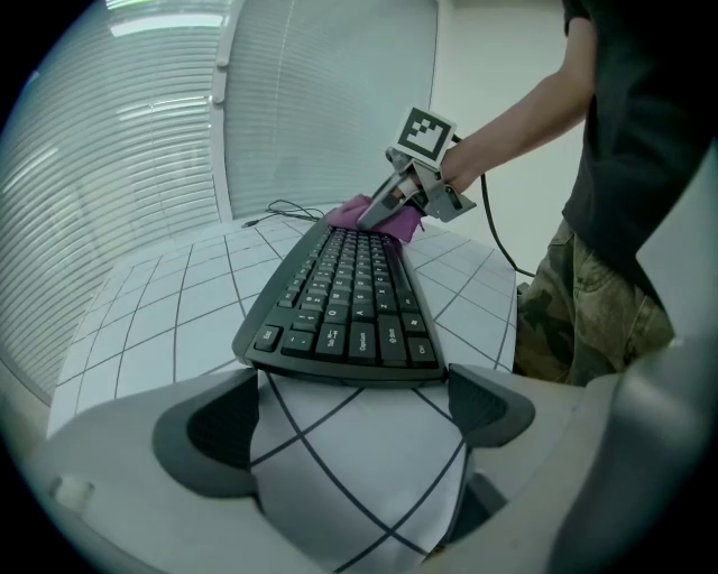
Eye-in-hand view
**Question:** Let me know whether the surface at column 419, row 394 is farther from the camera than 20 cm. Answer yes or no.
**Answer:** No

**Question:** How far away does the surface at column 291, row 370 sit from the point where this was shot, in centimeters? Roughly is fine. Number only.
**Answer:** 8

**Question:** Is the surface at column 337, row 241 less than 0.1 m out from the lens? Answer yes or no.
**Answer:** No

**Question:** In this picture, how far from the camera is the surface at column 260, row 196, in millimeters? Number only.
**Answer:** 454

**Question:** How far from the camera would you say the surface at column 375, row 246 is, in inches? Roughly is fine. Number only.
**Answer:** 9

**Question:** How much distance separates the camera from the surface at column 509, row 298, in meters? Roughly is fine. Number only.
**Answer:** 0.19

